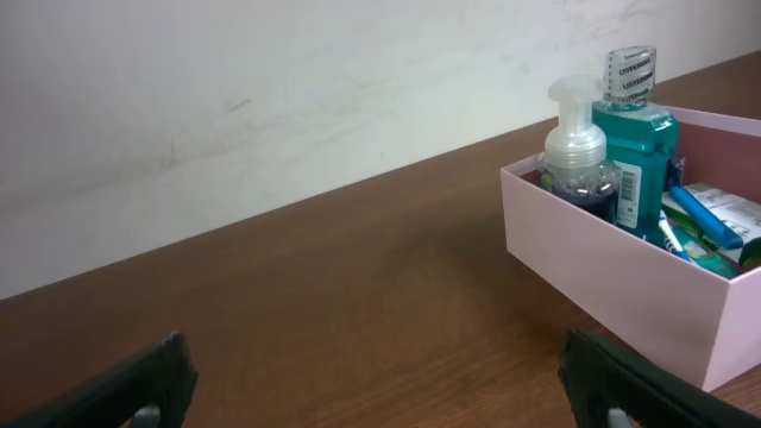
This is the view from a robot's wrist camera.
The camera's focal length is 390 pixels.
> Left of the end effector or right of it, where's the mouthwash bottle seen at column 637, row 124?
Right
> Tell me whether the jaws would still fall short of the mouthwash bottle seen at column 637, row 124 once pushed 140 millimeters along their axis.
Yes
